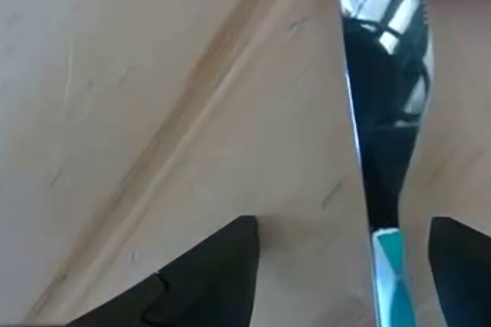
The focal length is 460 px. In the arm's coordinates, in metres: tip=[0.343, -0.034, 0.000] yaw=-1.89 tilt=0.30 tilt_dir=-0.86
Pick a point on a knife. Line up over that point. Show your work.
Knife: pixel (380, 109)
Spot straight below the gripper: (344, 234)
Gap right in the picture ≈ 0.003 m
Gap up in the picture ≈ 0.029 m
Picture right, in the arm's axes = (cos(yaw), sin(yaw)) = (cos(-1.89), sin(-1.89)) = (-0.314, -0.949)
Picture up, in the arm's axes = (-sin(yaw), cos(yaw)) = (0.949, -0.314)
Move = gap right * picture right + gap up * picture up = 0.003 * (-0.314, -0.949) + 0.029 * (0.949, -0.314) = (0.027, -0.012) m
Target = tip + move = (0.343, -0.034) + (0.027, -0.012) = (0.370, -0.046) m
Distance to move = sqrt(0.027^2 + (-0.012)^2) = 0.030 m
Lined up before moving (within 0.02 m)? 0.030 >= 0.02, so no
